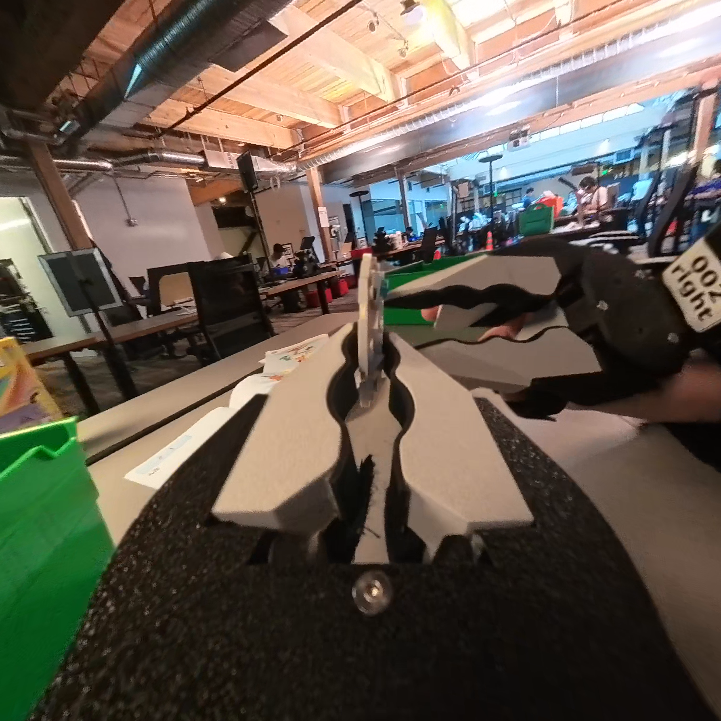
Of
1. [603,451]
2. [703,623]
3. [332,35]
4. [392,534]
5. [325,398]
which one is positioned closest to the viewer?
[325,398]

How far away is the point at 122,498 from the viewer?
0.941ft

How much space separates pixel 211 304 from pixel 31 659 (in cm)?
212.6

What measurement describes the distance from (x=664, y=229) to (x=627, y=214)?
2406 mm

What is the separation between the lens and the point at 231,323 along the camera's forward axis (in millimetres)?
2200

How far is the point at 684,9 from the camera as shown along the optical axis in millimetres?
3494

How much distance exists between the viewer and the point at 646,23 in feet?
12.00

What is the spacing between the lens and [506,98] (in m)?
4.93

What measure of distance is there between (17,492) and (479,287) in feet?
0.77

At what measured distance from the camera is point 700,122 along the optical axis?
4377mm

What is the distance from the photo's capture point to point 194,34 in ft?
8.39

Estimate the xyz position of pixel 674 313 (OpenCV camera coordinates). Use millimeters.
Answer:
(172, -25, 173)

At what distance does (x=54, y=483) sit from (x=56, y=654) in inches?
3.13

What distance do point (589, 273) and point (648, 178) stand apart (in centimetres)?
655.7

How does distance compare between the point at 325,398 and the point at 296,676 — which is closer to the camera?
the point at 296,676

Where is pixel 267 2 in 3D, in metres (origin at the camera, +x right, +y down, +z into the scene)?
(-0.640, -2.496, 2.335)

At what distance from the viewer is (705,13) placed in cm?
349.6

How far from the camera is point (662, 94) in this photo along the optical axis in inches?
178.59

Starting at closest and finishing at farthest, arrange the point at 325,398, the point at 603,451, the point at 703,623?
1. the point at 325,398
2. the point at 703,623
3. the point at 603,451

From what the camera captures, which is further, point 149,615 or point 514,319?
point 514,319

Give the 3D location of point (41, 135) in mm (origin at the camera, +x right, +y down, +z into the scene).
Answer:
(-3414, -2407, 3638)

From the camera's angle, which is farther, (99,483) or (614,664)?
(99,483)

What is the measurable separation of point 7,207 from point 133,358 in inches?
107.98
